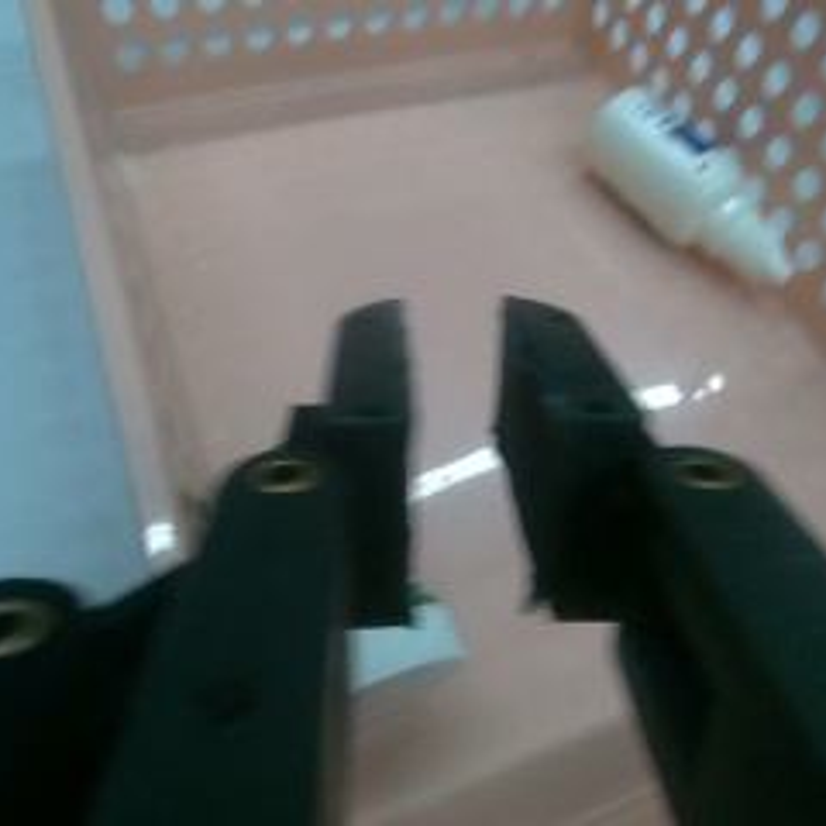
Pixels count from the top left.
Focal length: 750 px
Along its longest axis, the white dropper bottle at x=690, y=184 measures 3.3 inches.
